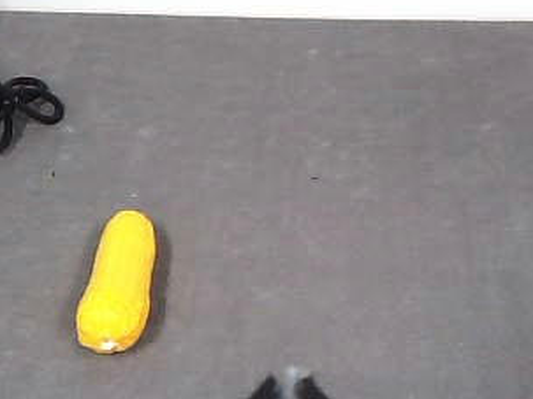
Grasp planning: width of the corn (cm)? Leave out the unit.
4.5
What's the range from the camera to the corn (cm)? Leave out the unit.
53.4
